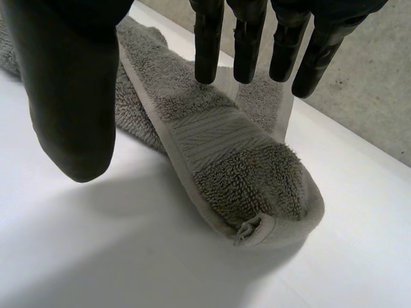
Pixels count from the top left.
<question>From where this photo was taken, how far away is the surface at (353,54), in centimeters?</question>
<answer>About 54.6 cm from the camera.</answer>
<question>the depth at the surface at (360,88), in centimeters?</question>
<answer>About 54.8 cm from the camera.</answer>
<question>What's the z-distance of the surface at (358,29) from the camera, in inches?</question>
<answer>20.9 in, roughly.</answer>
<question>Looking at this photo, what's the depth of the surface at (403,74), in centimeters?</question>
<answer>The depth is 50.0 cm.</answer>
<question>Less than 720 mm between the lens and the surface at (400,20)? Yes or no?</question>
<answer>yes</answer>
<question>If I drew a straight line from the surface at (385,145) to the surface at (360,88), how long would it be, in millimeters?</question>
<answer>Estimated: 136 mm.</answer>
